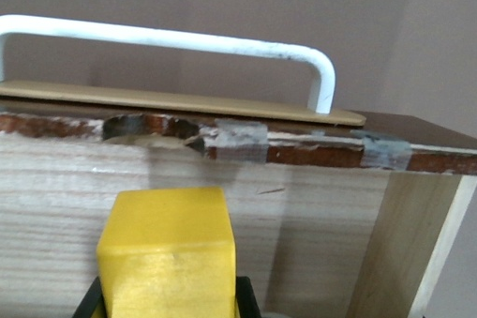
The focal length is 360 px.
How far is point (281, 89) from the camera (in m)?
0.329
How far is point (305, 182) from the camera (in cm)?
22.6
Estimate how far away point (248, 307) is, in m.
0.129
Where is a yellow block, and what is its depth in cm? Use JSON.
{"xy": [166, 252], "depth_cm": 12.6}
